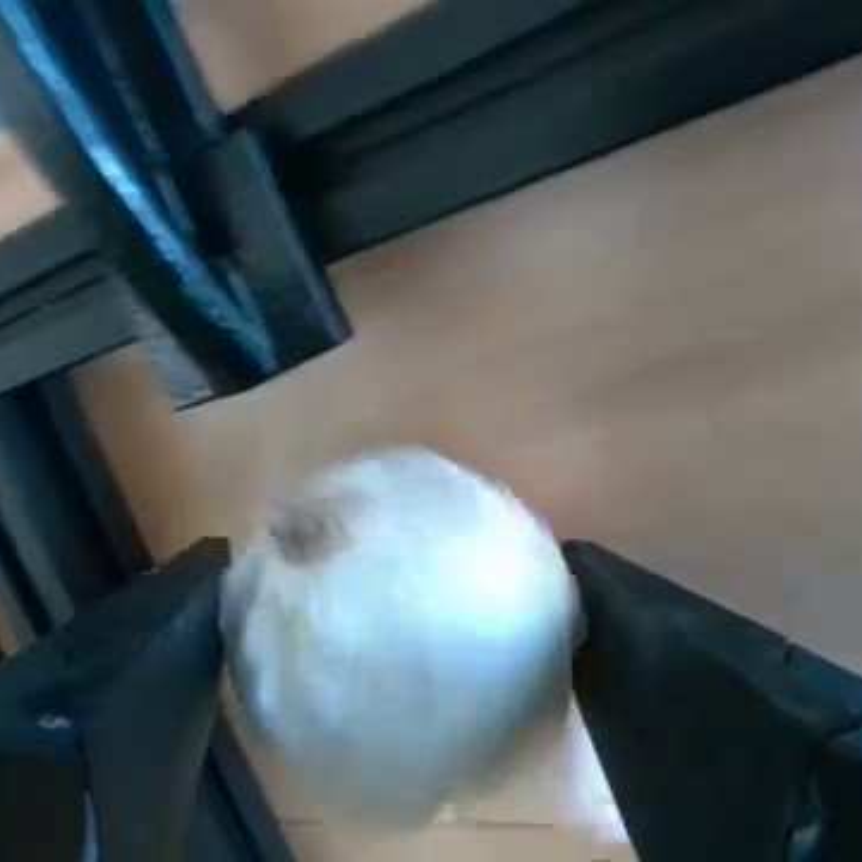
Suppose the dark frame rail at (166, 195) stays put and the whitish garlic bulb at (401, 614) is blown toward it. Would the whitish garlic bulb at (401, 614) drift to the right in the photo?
no
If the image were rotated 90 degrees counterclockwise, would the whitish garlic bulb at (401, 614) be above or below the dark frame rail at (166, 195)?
above
